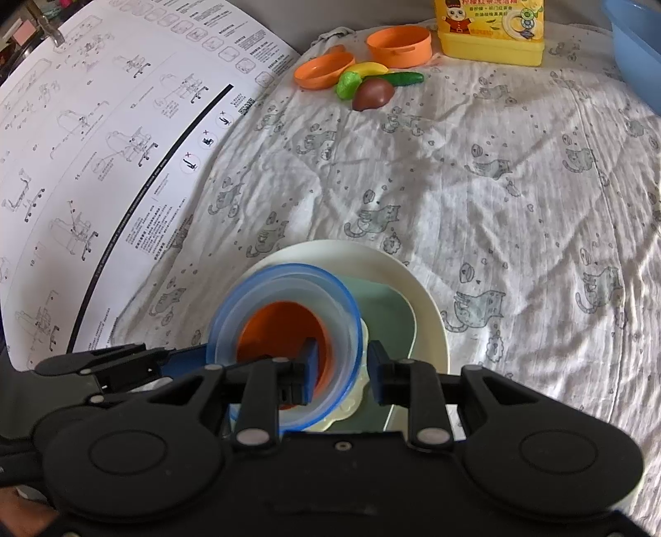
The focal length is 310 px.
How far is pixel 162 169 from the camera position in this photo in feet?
1.19

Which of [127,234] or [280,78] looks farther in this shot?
[280,78]

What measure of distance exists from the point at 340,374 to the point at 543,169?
0.792ft

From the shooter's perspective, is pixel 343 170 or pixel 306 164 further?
pixel 306 164

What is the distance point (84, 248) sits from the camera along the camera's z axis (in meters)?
0.30

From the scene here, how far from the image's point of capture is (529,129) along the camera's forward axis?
24.0cm

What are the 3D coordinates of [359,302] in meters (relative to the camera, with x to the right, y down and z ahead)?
(0.012, 0.020, 0.211)

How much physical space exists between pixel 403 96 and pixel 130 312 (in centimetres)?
42.5

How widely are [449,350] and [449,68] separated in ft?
1.13

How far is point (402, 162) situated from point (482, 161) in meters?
0.07

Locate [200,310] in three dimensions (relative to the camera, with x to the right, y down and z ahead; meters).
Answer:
(-0.138, 0.037, 0.275)

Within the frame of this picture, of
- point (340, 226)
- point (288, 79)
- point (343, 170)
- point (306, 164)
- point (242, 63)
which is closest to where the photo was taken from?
point (340, 226)

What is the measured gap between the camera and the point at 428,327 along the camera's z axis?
180mm

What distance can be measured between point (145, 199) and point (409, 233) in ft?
1.14

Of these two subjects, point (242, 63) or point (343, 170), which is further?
point (242, 63)

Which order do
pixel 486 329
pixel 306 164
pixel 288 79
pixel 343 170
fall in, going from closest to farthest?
pixel 486 329 → pixel 343 170 → pixel 306 164 → pixel 288 79

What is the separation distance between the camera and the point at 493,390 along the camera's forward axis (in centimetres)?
7.7

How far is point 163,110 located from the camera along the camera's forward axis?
0.36 meters

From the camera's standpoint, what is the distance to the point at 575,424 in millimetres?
48

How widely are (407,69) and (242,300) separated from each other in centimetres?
34.8

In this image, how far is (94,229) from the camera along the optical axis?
0.31m

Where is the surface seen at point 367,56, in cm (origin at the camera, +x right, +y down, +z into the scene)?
(3.7, -32.0, 37.2)

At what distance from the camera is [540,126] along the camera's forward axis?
0.24 metres
